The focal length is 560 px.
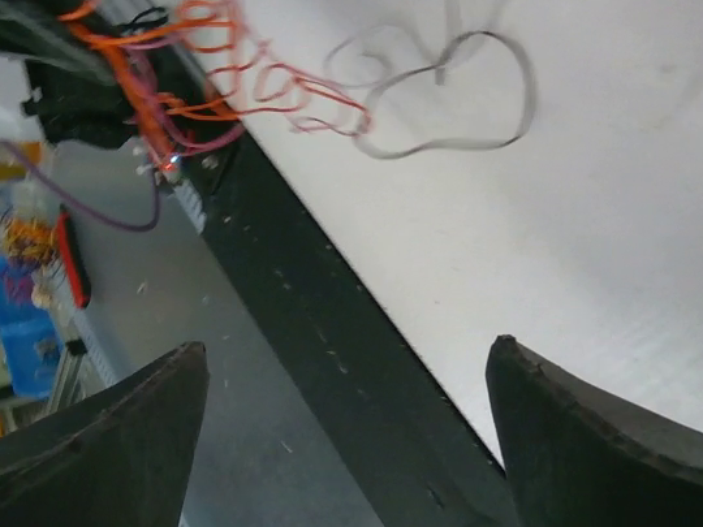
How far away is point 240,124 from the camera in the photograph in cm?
51.4

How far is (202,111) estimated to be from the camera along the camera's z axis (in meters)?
0.545

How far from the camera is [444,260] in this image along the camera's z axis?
37.9 cm

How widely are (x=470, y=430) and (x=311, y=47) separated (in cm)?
30.8

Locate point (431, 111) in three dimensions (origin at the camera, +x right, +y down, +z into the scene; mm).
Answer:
(52, -100, 372)

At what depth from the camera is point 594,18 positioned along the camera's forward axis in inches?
11.66

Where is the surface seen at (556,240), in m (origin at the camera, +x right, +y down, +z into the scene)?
(0.118, -0.013, 0.324)

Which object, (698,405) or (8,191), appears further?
(8,191)

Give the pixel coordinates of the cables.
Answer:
[229, 76]

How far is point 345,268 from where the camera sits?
0.445 metres

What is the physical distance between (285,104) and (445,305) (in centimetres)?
21.6

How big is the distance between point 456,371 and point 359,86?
21.4cm

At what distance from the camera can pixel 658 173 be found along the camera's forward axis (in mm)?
284

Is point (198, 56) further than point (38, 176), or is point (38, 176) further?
point (38, 176)

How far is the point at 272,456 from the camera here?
0.549 m

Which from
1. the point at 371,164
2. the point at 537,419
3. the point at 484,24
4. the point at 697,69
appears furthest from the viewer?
the point at 371,164

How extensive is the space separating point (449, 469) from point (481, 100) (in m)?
0.252

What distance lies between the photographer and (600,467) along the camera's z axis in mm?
82
